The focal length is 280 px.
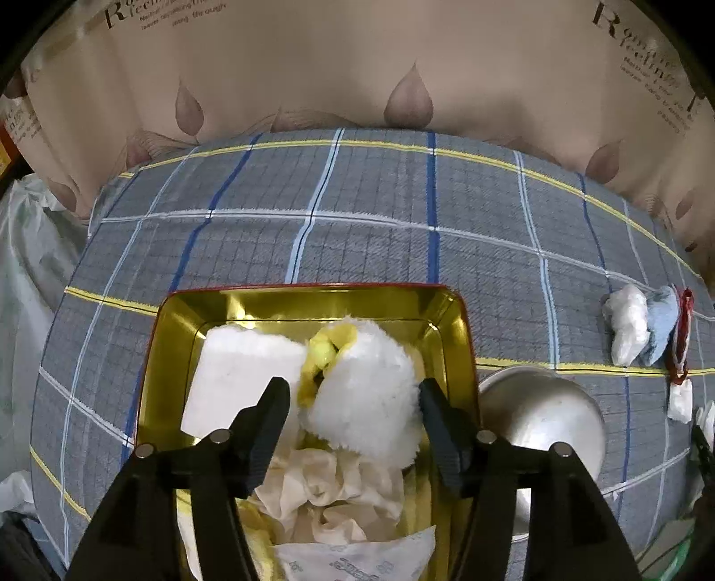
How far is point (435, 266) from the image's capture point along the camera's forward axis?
19.5 cm

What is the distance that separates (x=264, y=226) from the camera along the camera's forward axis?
0.702ft

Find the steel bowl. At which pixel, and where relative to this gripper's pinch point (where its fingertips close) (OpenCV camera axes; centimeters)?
[543,416], offset (10.0, 2.2, -2.0)

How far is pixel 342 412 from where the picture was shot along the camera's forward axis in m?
0.111

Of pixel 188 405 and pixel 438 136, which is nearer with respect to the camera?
pixel 188 405

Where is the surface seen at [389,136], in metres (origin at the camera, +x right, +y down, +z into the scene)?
(0.039, -0.187, 0.255)

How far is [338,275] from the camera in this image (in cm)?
19.2

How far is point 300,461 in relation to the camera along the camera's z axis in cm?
10.7

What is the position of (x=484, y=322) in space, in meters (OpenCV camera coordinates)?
(0.092, 0.010, 0.177)

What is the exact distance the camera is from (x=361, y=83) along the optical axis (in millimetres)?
211

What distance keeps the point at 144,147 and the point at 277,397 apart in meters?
0.465

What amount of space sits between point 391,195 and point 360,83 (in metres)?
0.133

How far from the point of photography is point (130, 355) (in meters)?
0.167

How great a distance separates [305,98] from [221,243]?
0.614ft

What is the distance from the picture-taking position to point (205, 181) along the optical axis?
0.249 metres

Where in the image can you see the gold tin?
(452,322)

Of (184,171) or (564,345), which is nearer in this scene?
(564,345)

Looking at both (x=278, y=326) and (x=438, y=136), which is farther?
(x=438, y=136)

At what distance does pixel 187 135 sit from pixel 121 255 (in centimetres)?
20.0
